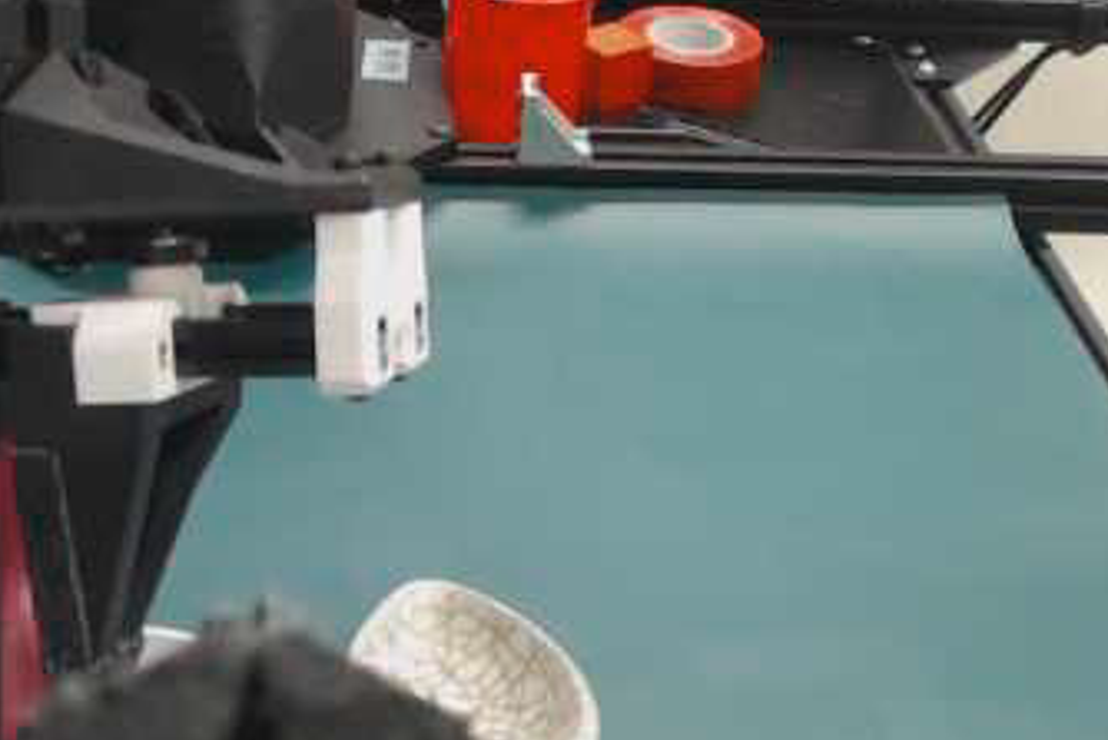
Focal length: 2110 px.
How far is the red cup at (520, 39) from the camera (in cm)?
82.0
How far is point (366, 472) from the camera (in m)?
0.640
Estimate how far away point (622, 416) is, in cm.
66.9
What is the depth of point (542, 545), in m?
0.614
